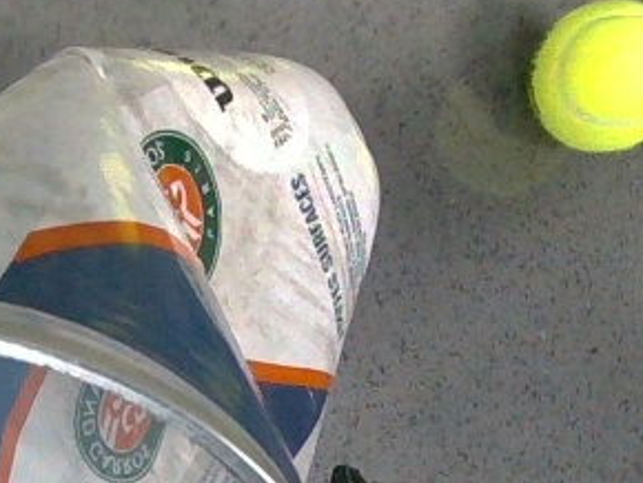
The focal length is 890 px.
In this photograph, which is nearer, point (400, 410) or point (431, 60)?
point (400, 410)

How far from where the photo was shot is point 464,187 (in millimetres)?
401

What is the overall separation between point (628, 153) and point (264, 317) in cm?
36.1

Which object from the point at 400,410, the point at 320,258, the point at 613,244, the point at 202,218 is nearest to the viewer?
the point at 202,218

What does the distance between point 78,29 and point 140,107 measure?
0.610 feet

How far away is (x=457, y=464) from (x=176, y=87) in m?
0.247

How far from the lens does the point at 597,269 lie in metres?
0.437

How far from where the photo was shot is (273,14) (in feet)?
1.193

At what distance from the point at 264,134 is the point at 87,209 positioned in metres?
0.088

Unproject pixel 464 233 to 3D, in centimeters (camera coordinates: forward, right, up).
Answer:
(39.4, 6.1, 0.3)

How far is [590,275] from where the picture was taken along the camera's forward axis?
434mm

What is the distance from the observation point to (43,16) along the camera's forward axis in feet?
1.017

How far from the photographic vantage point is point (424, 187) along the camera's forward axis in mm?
387

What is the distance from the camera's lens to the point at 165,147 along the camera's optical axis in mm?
148

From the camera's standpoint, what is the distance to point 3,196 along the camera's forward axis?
0.298ft

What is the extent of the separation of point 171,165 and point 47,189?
5.3 cm

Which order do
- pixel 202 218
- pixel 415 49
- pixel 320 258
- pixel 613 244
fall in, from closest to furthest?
pixel 202 218
pixel 320 258
pixel 415 49
pixel 613 244

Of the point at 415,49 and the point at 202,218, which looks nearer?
the point at 202,218

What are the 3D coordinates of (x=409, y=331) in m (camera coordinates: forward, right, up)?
(0.364, 0.035, -0.037)

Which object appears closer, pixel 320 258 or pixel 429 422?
pixel 320 258

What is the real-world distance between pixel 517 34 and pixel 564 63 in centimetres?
4.9

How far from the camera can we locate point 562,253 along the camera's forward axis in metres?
0.426

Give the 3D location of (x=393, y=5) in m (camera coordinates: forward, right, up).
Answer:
(0.401, 0.030, 0.102)
